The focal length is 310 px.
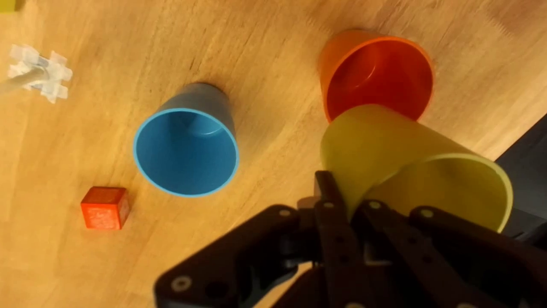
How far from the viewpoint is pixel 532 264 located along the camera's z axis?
0.305 feet

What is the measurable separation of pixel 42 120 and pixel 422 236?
34.2 centimetres

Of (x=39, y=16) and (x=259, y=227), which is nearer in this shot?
(x=259, y=227)

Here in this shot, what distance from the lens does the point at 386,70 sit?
0.886ft

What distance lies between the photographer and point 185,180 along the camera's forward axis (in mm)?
262

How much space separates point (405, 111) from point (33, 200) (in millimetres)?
395

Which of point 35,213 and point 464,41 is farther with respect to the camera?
point 35,213

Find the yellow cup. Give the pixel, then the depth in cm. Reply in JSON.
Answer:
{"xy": [380, 140], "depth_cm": 15.1}

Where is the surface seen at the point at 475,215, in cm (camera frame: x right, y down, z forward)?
(10.3, 3.1, 16.2)

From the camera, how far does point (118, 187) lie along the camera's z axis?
1.139 ft

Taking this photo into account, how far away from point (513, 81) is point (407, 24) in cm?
12.8

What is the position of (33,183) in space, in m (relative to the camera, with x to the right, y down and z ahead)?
(-0.260, 0.030, 0.339)

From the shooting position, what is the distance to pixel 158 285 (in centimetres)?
8.4

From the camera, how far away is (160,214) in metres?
0.372

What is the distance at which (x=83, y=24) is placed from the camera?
0.846 feet

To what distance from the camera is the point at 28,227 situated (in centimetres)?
37.2

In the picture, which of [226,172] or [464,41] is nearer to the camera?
[226,172]

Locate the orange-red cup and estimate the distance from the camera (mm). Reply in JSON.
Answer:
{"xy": [384, 77], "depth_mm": 273}

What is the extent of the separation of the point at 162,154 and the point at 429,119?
26.2 centimetres
